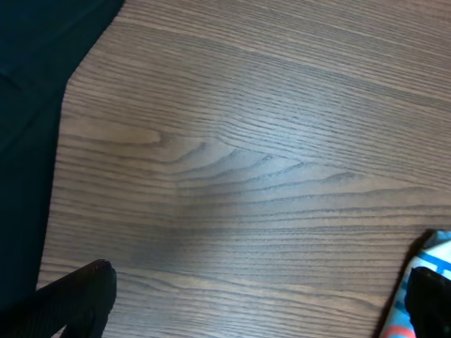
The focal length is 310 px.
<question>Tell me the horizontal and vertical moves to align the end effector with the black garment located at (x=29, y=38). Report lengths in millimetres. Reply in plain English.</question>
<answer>Correction is 185 millimeters left and 61 millimeters up.</answer>
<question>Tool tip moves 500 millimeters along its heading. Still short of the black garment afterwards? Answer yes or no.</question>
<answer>No.</answer>
